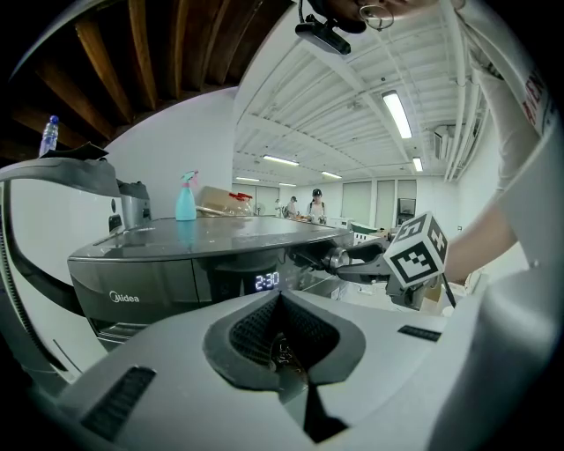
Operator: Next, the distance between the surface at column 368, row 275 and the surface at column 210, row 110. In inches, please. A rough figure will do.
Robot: 82 inches.
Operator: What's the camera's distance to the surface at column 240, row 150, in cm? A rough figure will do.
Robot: 363 centimetres.
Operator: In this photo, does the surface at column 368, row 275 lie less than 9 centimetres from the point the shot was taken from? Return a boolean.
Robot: False
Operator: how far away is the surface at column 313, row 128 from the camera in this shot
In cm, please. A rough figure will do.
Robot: 240 centimetres.
